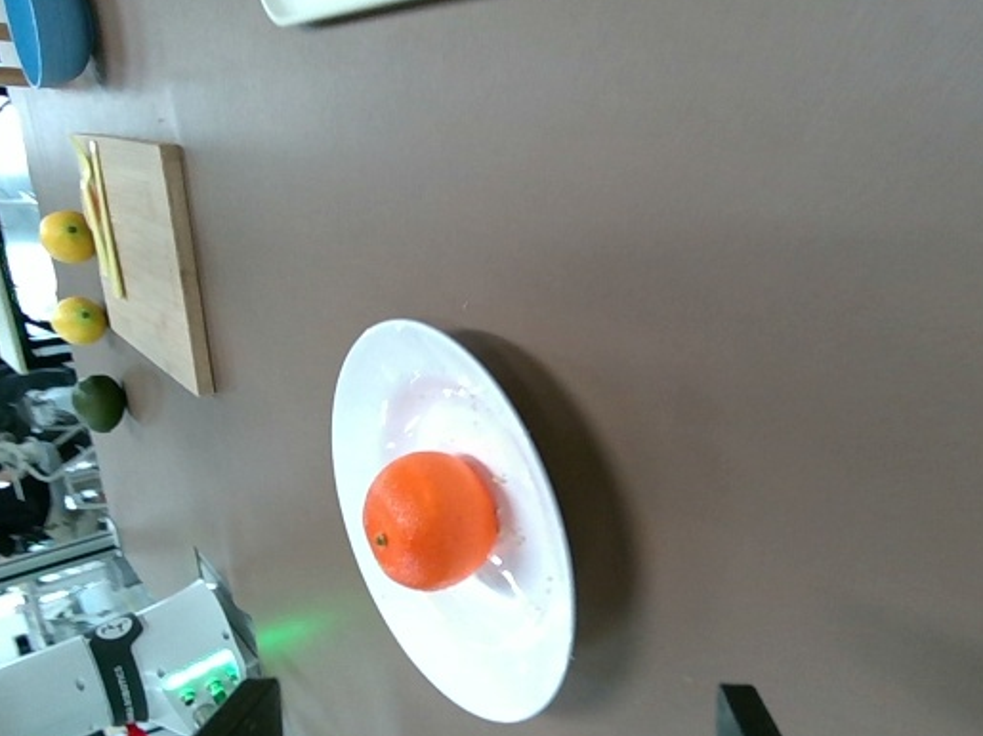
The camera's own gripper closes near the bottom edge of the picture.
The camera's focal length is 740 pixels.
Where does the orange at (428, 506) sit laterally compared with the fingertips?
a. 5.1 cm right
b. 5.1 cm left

b

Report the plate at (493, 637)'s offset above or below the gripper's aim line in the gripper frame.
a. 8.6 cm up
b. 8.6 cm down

b

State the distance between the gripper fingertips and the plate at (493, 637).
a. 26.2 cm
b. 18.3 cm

a

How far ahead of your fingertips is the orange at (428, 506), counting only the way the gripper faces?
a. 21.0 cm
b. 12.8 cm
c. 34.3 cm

a

